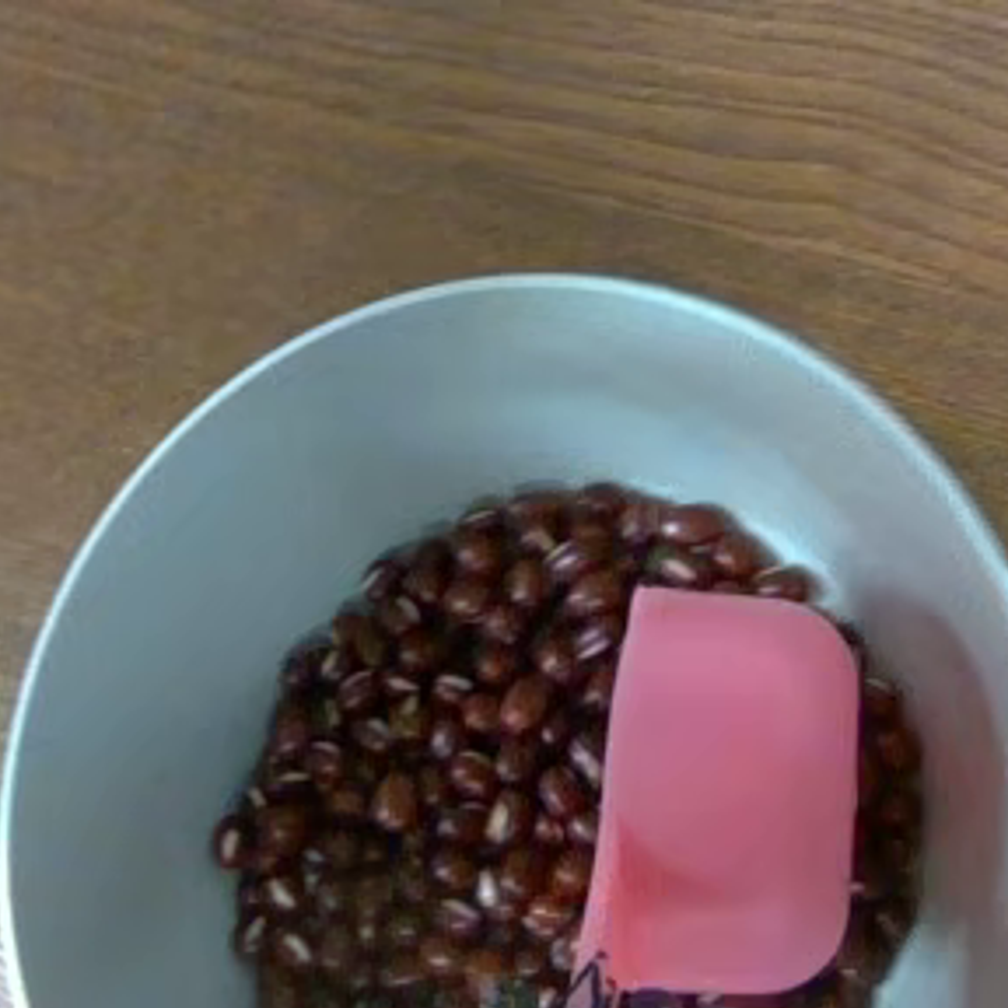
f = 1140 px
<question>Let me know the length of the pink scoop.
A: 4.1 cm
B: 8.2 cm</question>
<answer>A: 4.1 cm</answer>
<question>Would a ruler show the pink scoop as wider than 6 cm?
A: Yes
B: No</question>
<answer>B: No</answer>
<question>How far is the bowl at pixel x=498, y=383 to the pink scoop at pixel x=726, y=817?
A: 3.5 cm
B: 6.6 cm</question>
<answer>B: 6.6 cm</answer>
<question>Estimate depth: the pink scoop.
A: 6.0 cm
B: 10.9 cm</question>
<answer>B: 10.9 cm</answer>
